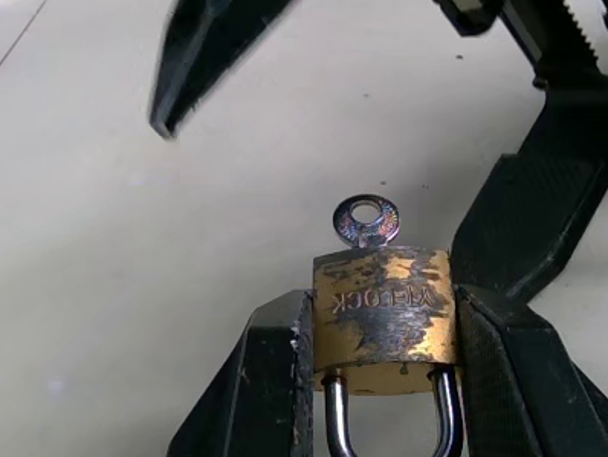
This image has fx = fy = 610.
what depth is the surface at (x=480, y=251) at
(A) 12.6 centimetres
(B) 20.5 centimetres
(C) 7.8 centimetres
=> A
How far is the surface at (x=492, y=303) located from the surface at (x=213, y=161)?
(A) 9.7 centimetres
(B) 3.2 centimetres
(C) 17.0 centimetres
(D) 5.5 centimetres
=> C
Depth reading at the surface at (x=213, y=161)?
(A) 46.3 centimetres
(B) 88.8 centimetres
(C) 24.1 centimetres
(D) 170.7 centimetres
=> C
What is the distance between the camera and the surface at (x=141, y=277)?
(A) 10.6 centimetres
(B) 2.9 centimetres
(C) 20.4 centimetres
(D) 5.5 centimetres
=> C
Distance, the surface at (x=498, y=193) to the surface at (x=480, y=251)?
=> 1.6 centimetres.
